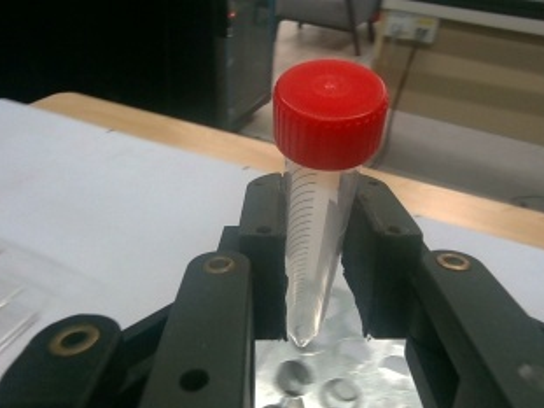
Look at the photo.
Input: Tell me how wide the red screw cap is.
Output: 0.7 in.
Input: How far off is the red screw cap from whoever took this picture?
A: 0.3 in B: 1.2 in C: 0.6 in D: 2.5 in
Output: D: 2.5 in
